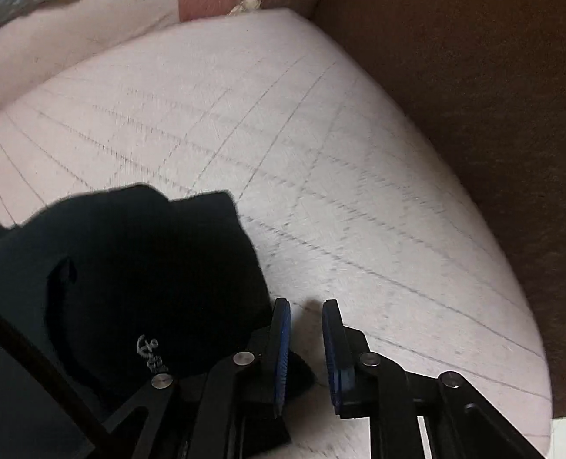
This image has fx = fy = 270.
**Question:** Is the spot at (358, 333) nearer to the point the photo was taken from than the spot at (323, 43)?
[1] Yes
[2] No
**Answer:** 1

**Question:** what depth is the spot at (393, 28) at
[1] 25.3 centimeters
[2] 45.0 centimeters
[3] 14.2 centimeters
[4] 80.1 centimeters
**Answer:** 1

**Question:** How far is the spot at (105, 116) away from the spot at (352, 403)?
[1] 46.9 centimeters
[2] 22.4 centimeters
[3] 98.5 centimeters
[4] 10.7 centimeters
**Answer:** 2

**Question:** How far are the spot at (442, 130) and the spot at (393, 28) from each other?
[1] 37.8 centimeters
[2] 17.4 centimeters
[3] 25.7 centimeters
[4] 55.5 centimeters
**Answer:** 2

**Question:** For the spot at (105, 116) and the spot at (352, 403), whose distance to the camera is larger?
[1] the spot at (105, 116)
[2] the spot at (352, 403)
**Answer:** 1

